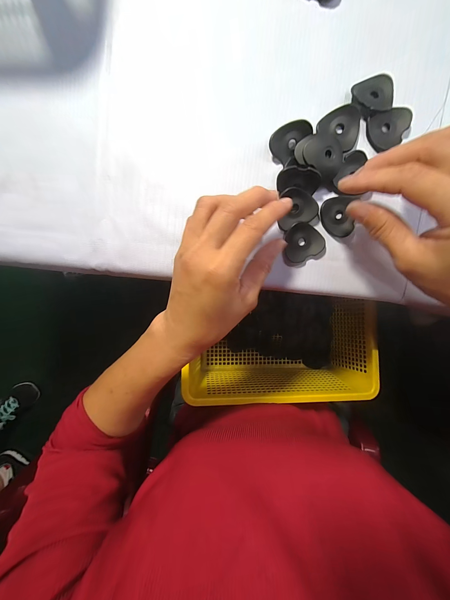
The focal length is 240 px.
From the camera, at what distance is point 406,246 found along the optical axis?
155 millimetres

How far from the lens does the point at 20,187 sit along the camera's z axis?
221mm

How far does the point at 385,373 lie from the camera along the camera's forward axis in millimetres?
747

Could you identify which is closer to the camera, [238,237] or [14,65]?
[238,237]

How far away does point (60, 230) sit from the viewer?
225 millimetres

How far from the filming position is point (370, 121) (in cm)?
20.3

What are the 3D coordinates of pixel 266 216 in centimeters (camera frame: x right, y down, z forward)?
(2.9, -5.8, 16.4)

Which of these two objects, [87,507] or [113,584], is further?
[87,507]

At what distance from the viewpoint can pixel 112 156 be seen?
217 millimetres

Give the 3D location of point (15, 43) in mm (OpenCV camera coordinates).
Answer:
(-184, -226, 208)

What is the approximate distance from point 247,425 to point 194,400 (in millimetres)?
98

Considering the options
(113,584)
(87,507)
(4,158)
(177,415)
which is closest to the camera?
(113,584)

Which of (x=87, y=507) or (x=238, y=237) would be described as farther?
(x=87, y=507)

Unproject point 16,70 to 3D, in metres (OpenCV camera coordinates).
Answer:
(-0.186, -0.205, 0.212)

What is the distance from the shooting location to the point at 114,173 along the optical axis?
0.718ft

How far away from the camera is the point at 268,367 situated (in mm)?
453

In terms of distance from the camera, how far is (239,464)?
0.643 feet

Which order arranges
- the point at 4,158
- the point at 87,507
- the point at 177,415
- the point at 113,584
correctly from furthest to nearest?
the point at 177,415 > the point at 4,158 > the point at 87,507 > the point at 113,584

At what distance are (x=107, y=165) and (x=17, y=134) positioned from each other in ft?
0.282

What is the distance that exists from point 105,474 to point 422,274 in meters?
0.314

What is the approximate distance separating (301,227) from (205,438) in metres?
0.218

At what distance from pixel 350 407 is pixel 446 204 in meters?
0.474

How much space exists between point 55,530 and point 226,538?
12.5 cm
